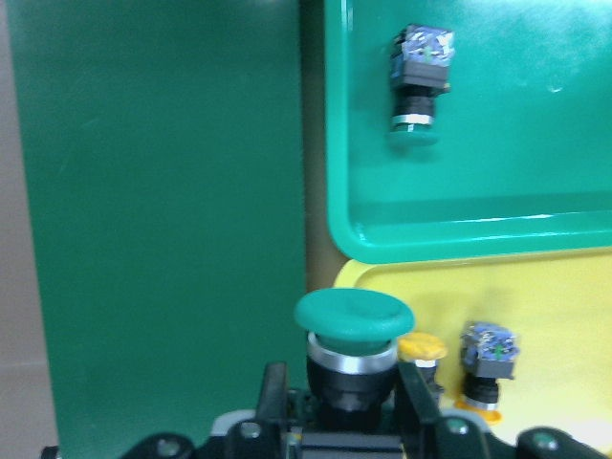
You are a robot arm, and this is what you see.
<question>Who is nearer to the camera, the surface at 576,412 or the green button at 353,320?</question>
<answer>the green button at 353,320</answer>
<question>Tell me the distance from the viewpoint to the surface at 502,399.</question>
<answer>39.0 centimeters</answer>
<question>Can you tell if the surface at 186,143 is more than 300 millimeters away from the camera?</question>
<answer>no</answer>
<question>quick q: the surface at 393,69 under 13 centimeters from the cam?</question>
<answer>no</answer>
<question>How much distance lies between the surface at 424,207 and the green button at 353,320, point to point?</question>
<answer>22.2 centimeters</answer>
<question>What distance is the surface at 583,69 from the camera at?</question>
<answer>35.3 centimeters</answer>
